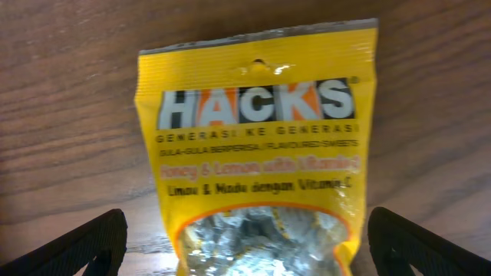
the bag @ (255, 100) depth = 0.111 m
L/R offset from the gripper to the bag = right by 0.005 m
Wrist image vertical direction from the gripper's centerline for the bag = up
